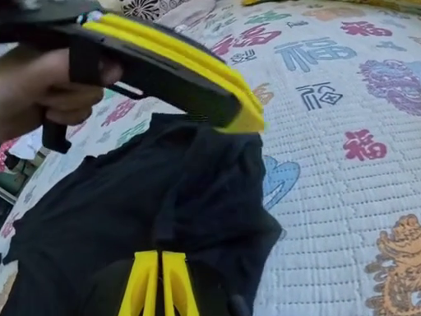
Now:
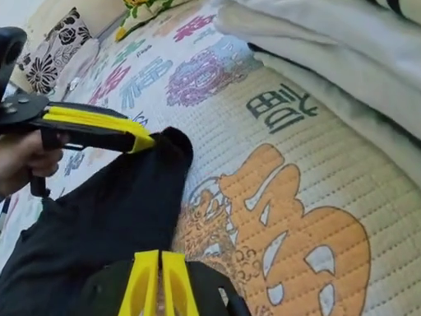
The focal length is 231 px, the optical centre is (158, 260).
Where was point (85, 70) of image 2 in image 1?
[195, 20]
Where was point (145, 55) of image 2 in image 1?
[302, 29]
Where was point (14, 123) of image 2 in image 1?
moved
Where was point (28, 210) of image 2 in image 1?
[103, 135]
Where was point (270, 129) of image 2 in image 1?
out of view
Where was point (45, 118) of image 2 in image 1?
moved
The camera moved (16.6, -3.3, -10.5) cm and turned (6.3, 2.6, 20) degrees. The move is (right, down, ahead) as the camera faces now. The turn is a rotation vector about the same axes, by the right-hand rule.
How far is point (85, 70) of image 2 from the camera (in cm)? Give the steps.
Match in image 1: (195, 20)
Lens distortion: too large to triangulate
Depth by eye ≈ 109.1 cm
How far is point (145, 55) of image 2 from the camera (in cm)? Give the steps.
Match in image 1: (302, 29)
Lens distortion: too large to triangulate
Depth by eye ≈ 49.4 cm
